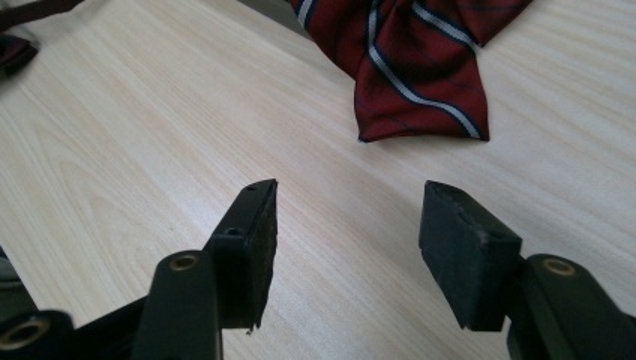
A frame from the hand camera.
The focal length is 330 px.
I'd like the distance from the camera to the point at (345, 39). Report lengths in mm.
Roughly 149 millimetres.

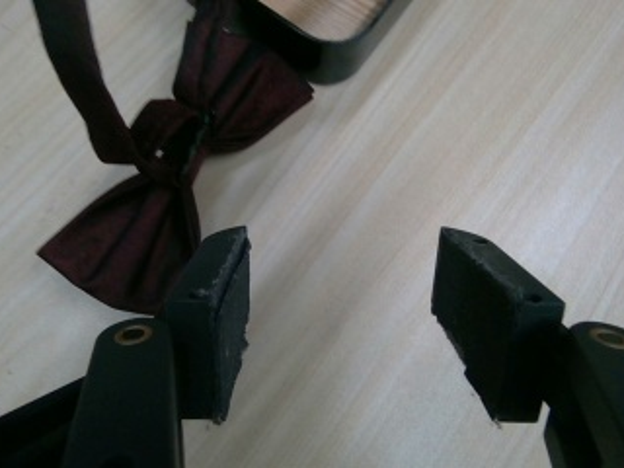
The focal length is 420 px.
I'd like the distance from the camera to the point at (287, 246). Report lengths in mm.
Roughly 172 millimetres.

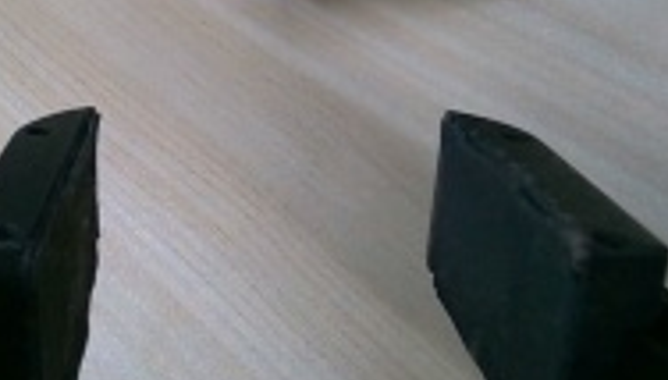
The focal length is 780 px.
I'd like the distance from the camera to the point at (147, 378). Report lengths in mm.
Roughly 159 millimetres.

